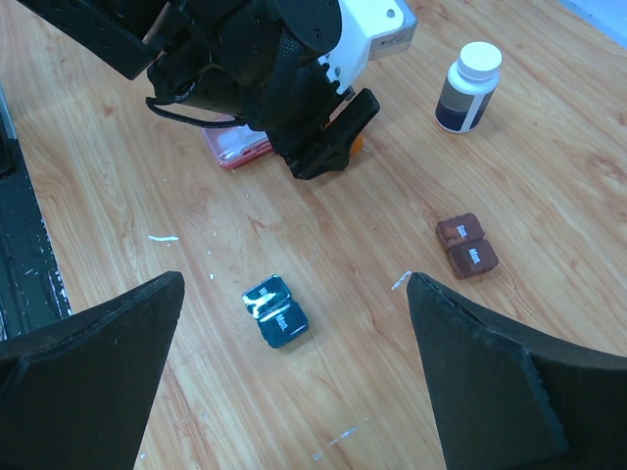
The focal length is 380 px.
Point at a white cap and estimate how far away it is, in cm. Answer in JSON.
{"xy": [480, 59], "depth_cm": 36.2}
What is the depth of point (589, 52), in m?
0.470
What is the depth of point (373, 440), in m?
0.313
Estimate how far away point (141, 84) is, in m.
0.500
